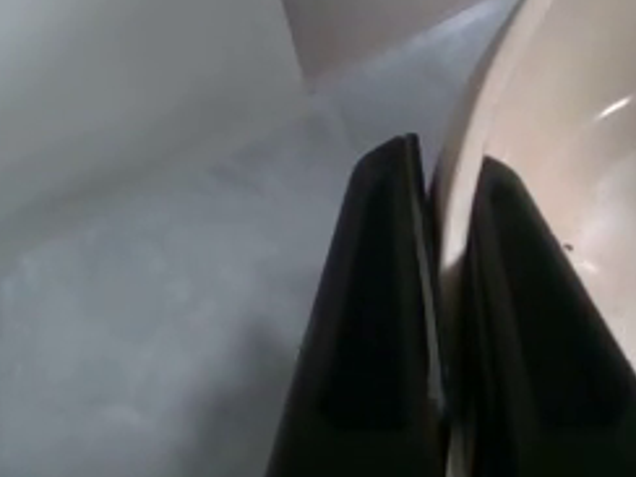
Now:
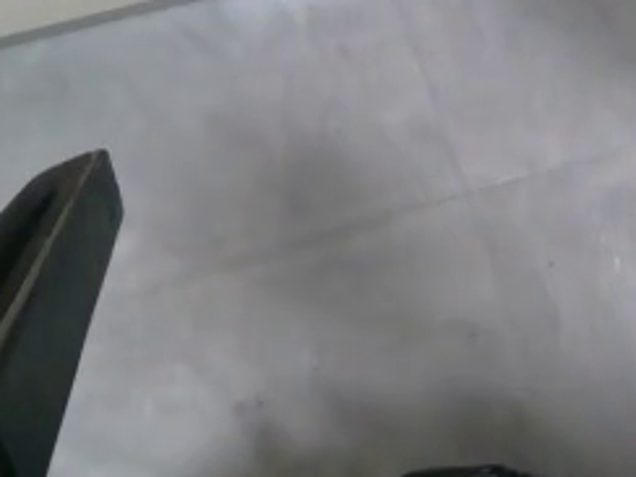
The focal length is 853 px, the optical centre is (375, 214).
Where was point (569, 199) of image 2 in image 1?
out of view
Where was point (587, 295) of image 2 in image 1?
out of view
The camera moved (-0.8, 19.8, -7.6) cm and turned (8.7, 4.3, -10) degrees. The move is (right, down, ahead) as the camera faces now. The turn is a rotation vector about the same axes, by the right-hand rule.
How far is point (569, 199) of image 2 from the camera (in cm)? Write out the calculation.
Same point in image 1: out of view, so can't triangulate
Estimated depth ≈ 82.2 cm
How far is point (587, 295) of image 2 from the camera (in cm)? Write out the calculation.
Same point in image 1: out of view, so can't triangulate
Estimated depth ≈ 80.4 cm
